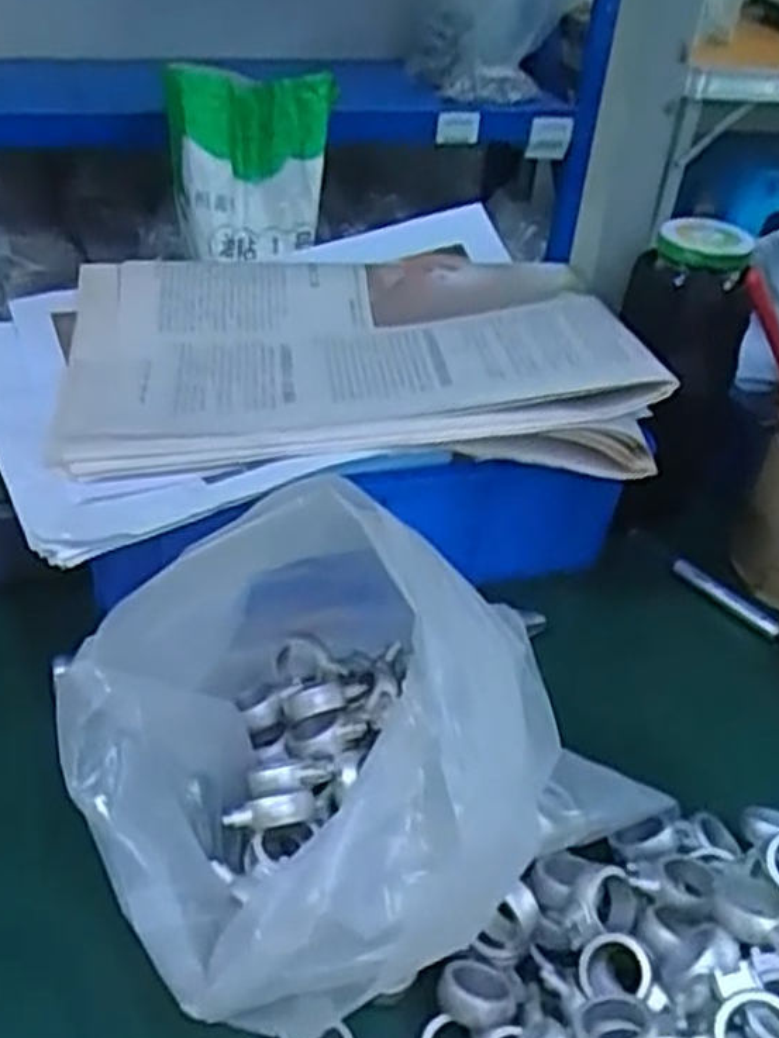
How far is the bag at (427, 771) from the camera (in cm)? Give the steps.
Edge pixels: (117, 902), (524, 621)
Real size ≈ 17.4 cm
Size in the image = √((524 - 117)² + (902 - 621)²) = 495 px
Focal length ≈ 1080 px
Depth = focal length · real size / size in the image = 1080 · 17.4 / 495 = 38.0 cm
